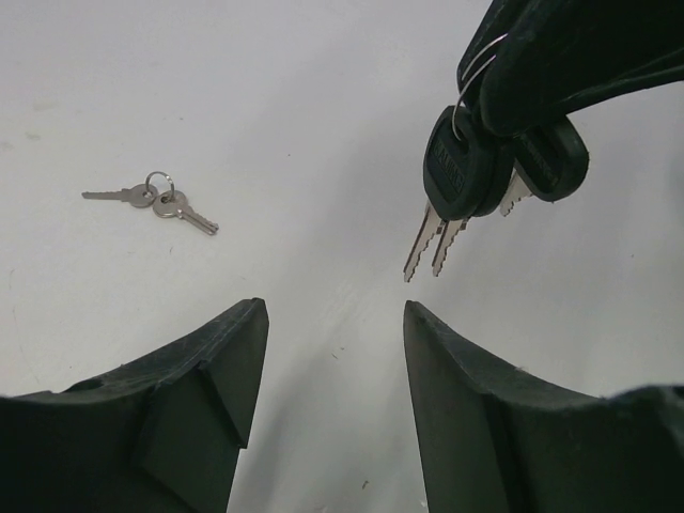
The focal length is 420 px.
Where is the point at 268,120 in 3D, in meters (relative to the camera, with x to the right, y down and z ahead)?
(-0.059, -0.107, 0.318)

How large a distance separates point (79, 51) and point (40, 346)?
0.251m

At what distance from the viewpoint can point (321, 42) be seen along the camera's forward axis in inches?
15.26

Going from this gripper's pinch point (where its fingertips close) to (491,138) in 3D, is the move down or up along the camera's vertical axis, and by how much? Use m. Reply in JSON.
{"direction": "up", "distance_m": 0.044}

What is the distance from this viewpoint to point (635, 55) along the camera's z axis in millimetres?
82

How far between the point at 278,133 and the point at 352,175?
0.066m

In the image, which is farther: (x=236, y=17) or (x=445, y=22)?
(x=445, y=22)

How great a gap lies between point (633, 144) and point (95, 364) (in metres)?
0.448

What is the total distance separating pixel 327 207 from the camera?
0.279m

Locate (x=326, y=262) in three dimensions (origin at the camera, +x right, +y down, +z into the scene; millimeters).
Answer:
(-12, 1, 255)

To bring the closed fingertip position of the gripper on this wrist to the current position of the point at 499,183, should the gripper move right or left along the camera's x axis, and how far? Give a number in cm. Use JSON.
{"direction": "right", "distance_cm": 4.1}

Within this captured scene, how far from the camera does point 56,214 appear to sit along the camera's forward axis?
0.801 feet

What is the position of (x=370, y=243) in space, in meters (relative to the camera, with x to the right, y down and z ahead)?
(0.015, -0.011, 0.268)

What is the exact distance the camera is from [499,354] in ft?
0.784

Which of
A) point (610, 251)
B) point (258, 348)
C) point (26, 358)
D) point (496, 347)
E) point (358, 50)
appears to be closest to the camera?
point (258, 348)

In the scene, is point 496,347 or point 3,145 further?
point 3,145

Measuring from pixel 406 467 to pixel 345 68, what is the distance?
0.320 meters

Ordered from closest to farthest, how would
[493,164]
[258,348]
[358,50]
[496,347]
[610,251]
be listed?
[493,164] < [258,348] < [496,347] < [610,251] < [358,50]

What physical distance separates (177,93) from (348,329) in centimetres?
22.9

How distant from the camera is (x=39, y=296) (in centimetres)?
21.6

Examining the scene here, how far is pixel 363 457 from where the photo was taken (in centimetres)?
19.7

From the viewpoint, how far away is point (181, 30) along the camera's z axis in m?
0.365

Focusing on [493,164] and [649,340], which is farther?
[649,340]

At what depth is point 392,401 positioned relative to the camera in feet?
0.704

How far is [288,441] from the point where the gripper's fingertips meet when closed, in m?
0.087

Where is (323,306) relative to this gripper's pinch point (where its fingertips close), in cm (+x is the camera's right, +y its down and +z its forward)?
(-0.9, 1.0, 8.9)

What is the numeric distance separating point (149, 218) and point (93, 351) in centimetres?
8.5
